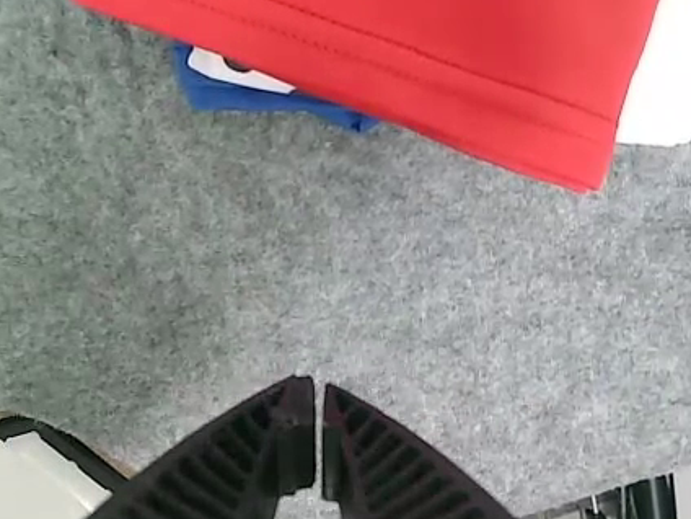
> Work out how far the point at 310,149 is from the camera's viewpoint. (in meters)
0.237 meters or so.
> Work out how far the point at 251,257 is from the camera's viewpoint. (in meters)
0.242 meters or so.
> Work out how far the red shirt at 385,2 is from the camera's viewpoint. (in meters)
0.171 meters or so.
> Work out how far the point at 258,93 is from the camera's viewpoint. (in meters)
0.206 meters or so.
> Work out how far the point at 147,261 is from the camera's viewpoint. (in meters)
0.237 meters or so.
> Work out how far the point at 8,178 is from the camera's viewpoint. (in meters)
0.225 meters or so.
